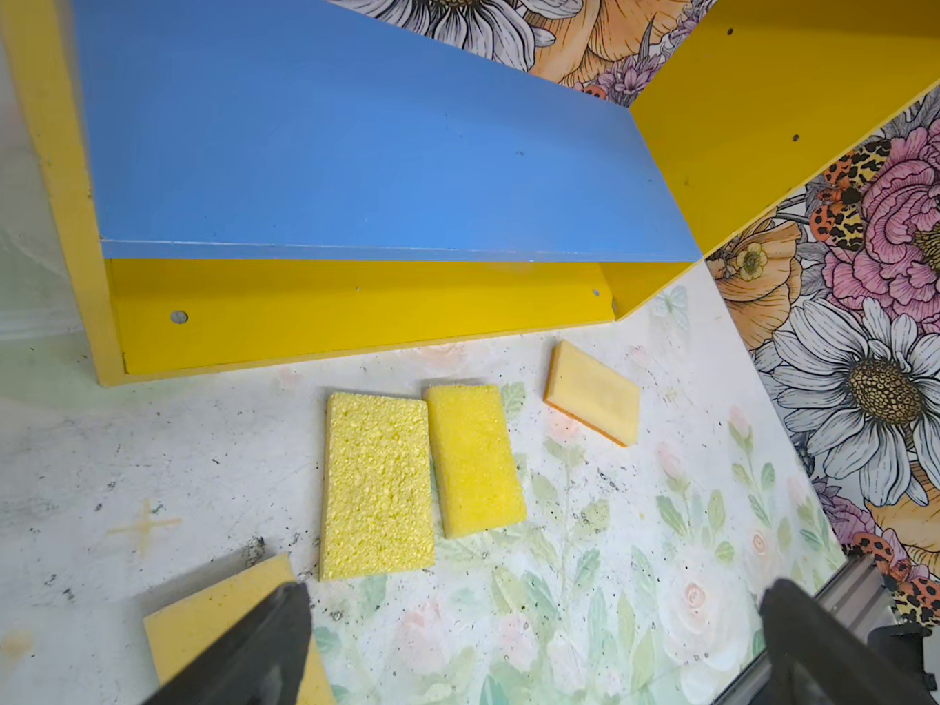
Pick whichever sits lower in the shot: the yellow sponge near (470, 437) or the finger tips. The finger tips
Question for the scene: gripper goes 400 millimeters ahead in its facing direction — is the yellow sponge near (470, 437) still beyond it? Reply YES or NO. NO
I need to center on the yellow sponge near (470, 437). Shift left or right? Left
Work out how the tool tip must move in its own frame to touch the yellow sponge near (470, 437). Left: 55 millimeters; down: 154 millimeters; forward: 260 millimeters
